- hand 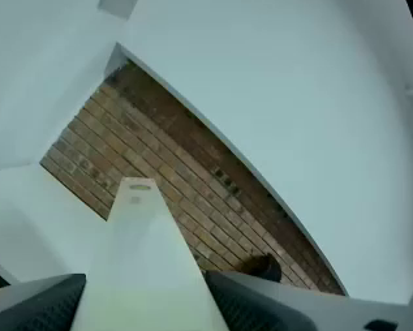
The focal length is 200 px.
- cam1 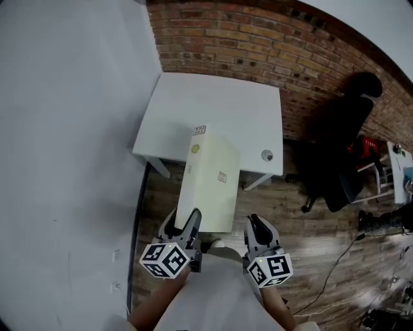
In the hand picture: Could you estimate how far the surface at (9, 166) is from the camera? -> 56.0cm or so.
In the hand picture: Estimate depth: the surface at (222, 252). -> Approximately 117.1cm.
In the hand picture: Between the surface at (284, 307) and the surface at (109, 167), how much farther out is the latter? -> The surface at (109, 167) is farther by 84.0cm.
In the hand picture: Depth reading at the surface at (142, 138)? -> Close to 96.5cm.
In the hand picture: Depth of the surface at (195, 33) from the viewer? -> About 81.7cm.
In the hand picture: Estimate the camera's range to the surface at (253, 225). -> I'd estimate 123.6cm.
